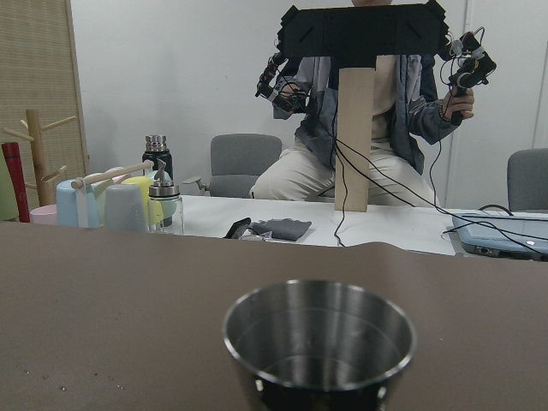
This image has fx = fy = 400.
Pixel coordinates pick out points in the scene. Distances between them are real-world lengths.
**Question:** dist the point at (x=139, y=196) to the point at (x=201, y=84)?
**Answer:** 1930 millimetres

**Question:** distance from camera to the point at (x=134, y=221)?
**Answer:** 691 millimetres

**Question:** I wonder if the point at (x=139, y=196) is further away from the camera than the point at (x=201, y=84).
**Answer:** No

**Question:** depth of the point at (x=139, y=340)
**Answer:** 340 millimetres

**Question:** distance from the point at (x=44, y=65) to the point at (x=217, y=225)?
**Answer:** 1241 millimetres

